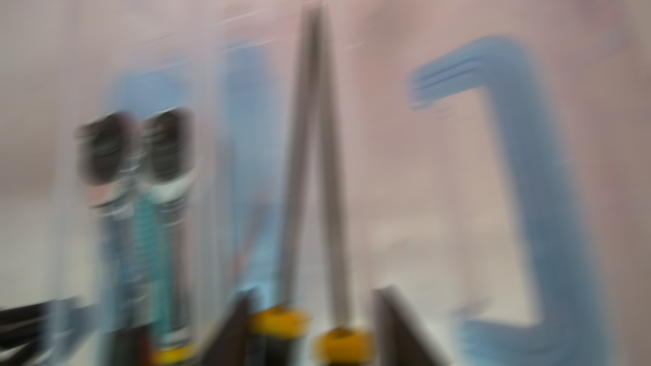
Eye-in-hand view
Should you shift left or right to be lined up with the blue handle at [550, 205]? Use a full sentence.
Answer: In this image, the blue handle at [550, 205] sits on the gripper's right.
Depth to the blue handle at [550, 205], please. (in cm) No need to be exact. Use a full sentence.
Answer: The range from the camera to the blue handle at [550, 205] is 20 centimeters.
